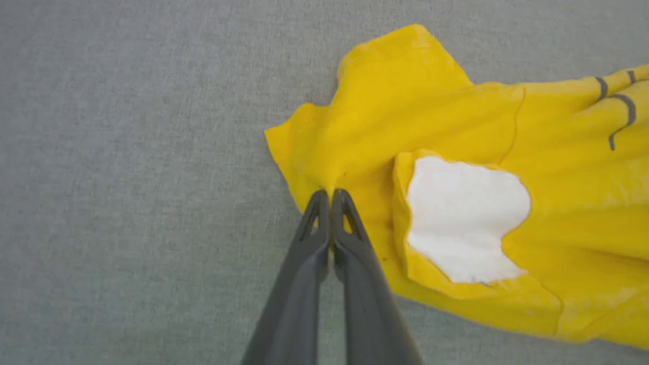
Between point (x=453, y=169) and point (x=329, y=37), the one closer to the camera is point (x=453, y=169).
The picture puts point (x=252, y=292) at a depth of 14.2 cm.
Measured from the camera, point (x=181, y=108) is 16.0 cm away.
